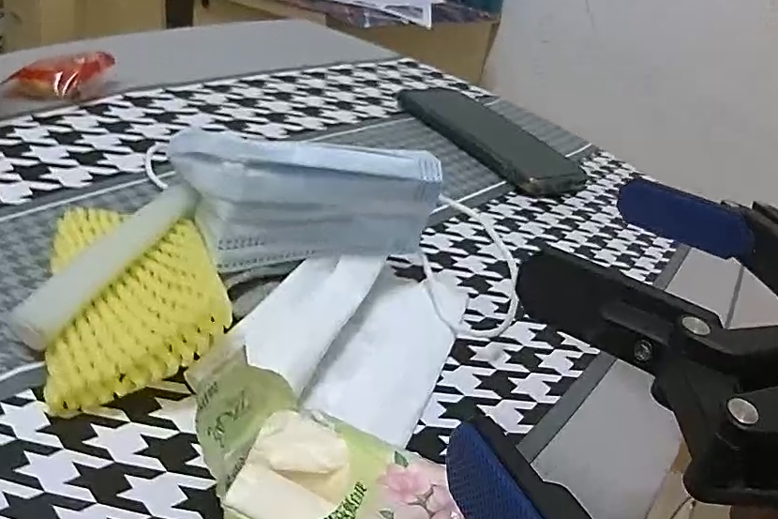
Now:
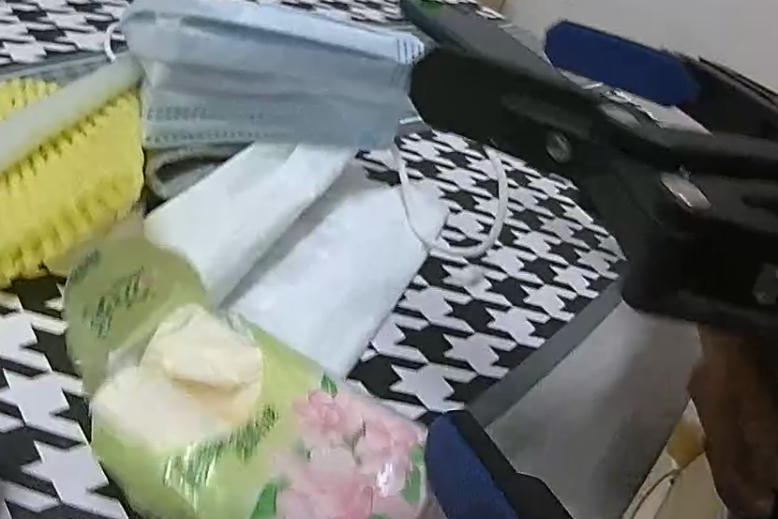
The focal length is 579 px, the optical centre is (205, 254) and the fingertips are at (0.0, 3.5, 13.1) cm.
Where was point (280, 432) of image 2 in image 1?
[369, 500]
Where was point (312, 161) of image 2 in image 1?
[354, 270]
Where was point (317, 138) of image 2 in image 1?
[356, 249]
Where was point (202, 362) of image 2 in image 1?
[302, 455]
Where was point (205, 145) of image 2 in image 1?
[266, 266]
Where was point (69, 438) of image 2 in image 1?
out of view
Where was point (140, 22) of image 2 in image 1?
[202, 162]
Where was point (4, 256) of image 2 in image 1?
[111, 378]
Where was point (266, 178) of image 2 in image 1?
[320, 290]
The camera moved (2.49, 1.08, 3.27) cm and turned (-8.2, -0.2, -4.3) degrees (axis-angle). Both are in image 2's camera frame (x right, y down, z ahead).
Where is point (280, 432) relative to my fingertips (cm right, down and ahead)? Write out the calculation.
Match in image 1: (369, 500)
Lens distortion: too large to triangulate
Depth ≈ 11.2 cm
Right of the camera ≈ 1.5 cm
Down from the camera ≈ 3.6 cm
From the fingertips = (right, down, depth) - fingertips = (1.5, 3.6, 11.2) - (0.0, 3.5, 13.1) = (1.5, 0.1, -1.9) cm
Between the fingers? yes
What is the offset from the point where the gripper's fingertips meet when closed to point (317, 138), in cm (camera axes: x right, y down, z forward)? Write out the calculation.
Match in image 1: (356, 249)
Lens distortion: small
Corrected for the turn = (356, 249) rotated by (8.2, 0.2, 4.3) degrees = (363, 177)
Shift in x = 363 - 317 = 46 px
Pixels from centre = 363 - 205 = 158 px
Depth = (focal length × move right - pixels from centre × move ahead) / shift = (579 × 2.49 - 158 × 3.27) / 46 = (1441.71 - 516.66) / 46 = 925.05 / 46 = 20.1 cm
Right of the camera = (x - centre x) × depth / focal length = (317 - 205) × 20.1 / 579 = 3.9 cm
Down from the camera = (y - centre y) × depth / focal length = (138 - 254) × 20.1 / 579 = -4.0 cm
From the fingertips = (right, down, depth) - fingertips = (3.9, -4.0, 20.1) - (0.0, 3.5, 13.1) = (3.9, -7.5, 7.0) cm
Between the fingers? no
